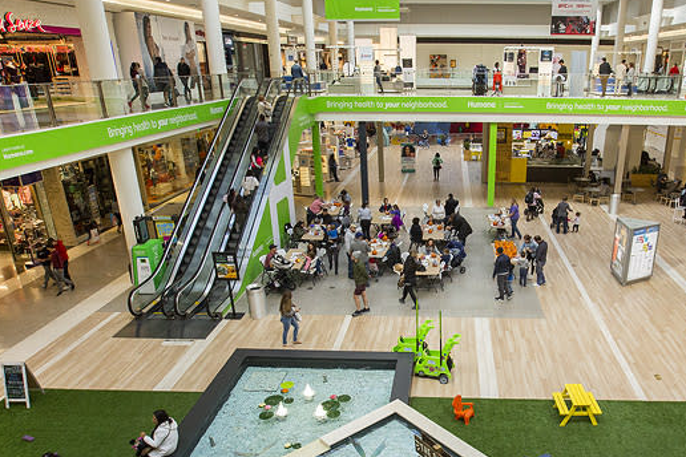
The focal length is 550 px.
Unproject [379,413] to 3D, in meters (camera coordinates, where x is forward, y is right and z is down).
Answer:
(7.78, 0.55, 2.69)

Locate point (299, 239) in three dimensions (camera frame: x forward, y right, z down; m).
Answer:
(15.31, -1.04, 0.36)

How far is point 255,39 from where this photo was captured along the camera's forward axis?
35014mm

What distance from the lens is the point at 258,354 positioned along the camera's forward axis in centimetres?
1009

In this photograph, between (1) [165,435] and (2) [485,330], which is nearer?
(1) [165,435]

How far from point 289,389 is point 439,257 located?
5647mm

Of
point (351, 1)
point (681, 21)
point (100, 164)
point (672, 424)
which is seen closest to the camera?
point (672, 424)

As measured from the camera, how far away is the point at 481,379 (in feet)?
29.8

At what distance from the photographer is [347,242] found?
14.8m

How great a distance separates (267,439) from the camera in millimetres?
8075

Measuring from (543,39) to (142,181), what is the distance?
30299 millimetres

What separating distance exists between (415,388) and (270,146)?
9.31m

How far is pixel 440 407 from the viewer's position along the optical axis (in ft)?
27.5

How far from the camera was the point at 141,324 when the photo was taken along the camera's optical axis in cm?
1228

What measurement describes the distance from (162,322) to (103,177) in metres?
9.57

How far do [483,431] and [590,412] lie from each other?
1.69m

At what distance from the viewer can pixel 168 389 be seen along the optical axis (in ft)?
31.9

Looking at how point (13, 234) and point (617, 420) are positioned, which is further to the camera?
point (13, 234)

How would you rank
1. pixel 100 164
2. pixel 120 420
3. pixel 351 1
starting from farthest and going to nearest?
pixel 100 164 > pixel 351 1 > pixel 120 420

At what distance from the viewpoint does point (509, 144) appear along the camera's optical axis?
2403 centimetres

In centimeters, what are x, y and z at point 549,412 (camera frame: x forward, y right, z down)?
(796, 322, 287)

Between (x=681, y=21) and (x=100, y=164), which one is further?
(x=681, y=21)

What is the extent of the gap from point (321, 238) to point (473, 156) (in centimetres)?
1729
